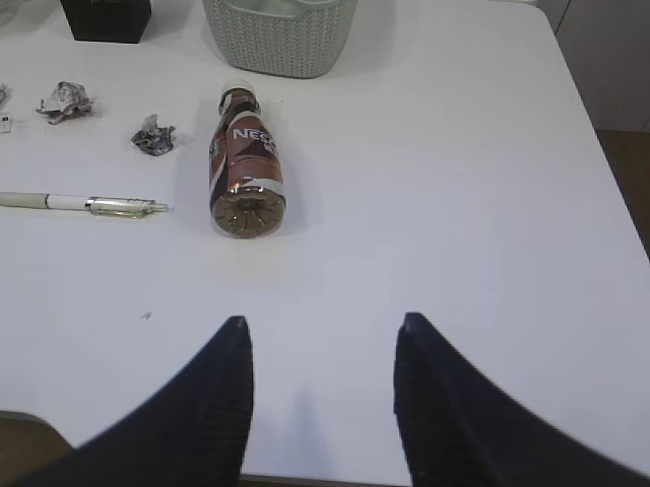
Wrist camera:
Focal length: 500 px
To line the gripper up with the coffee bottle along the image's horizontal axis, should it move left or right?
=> left
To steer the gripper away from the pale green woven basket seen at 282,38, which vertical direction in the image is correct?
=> down
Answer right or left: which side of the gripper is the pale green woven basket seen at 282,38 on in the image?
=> left
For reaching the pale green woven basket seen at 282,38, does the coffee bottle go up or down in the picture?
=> up
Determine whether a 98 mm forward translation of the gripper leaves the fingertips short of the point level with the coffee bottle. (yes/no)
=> yes
